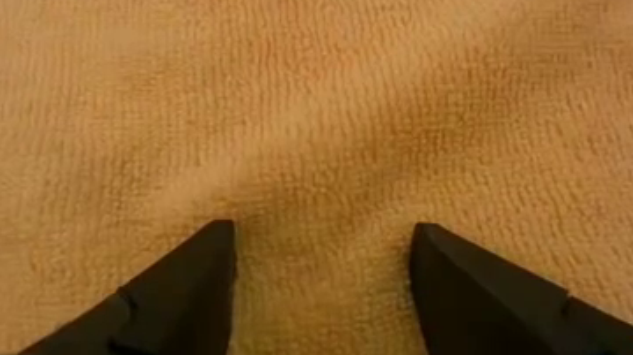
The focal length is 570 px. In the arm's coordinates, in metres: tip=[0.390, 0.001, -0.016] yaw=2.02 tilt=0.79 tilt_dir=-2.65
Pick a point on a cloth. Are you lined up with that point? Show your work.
Cloth: at (81, 41)
Going straight down, the gripper lands at: (326, 245)
Error right in the image ≈ -0.053 m
Error up in the image ≈ 0.046 m
Image right, in the arm's axes = (cos(yaw), sin(yaw)) = (cos(2.02), sin(2.02)) = (-0.434, 0.901)
Image up, in the arm's axes = (-sin(yaw), cos(yaw)) = (-0.901, -0.434)
Move = error right * image right + error up * image up = -0.053 * (-0.434, 0.901) + 0.046 * (-0.901, -0.434) = (-0.018, -0.068) m
New position = tip + move = (0.390, 0.001) + (-0.018, -0.068) = (0.372, -0.067) m
Length of the move = sqrt((-0.018)^2 + (-0.068)^2) = 0.070 m
Lined up (within 0.02 m)? 0.070 >= 0.02, so no
